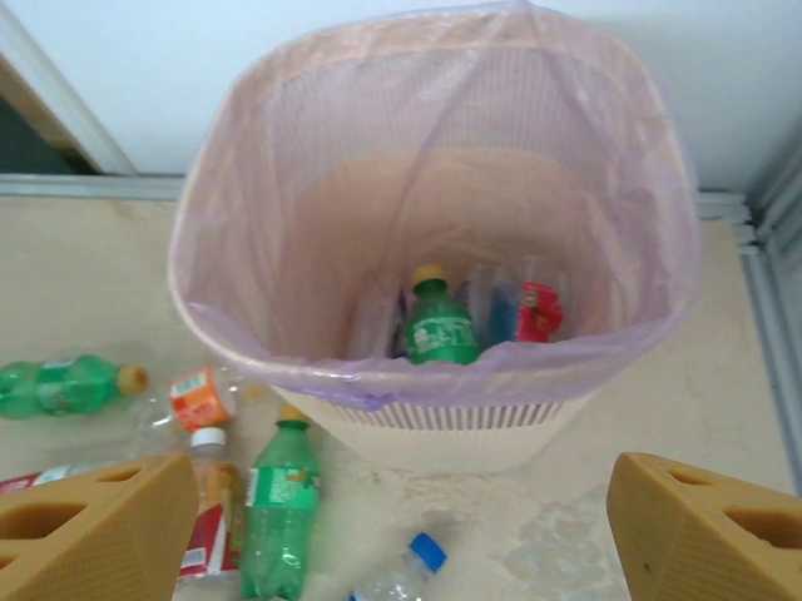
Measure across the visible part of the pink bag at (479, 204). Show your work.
Physical size ≈ 24.9 cm
Opposite edges: (176, 223), (695, 192)
Size in the image = √((695 - 176)² + (223 - 192)²) = 520 px
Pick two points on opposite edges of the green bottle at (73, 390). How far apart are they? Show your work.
Physical size ≈ 5.4 cm
Opposite edges: (70, 359), (75, 412)
Size in the image = √((75 - 70)² + (412 - 359)²) = 53 px
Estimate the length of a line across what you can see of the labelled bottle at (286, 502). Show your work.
Physical size ≈ 6.0 cm
Opposite edges: (246, 499), (317, 505)
Size in the image = √((317 - 246)² + (505 - 499)²) = 71 px
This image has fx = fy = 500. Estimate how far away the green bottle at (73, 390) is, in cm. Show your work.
Distance = focal length · physical size / size in the image = 500 · 5.4 / 53 = 50.9 cm
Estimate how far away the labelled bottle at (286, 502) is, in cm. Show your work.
Distance = focal length · physical size / size in the image = 500 · 6.0 / 71 = 42.3 cm
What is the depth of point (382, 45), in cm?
32.6
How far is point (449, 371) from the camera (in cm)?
19.0
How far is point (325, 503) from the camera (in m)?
0.459
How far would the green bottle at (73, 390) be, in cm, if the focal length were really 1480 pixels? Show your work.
Distance = focal length · physical size / size in the image = 1480 · 5.4 / 53 = 150.8 cm
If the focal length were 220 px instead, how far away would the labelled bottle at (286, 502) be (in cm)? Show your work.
Distance = focal length · physical size / size in the image = 220 · 6.0 / 71 = 18.6 cm
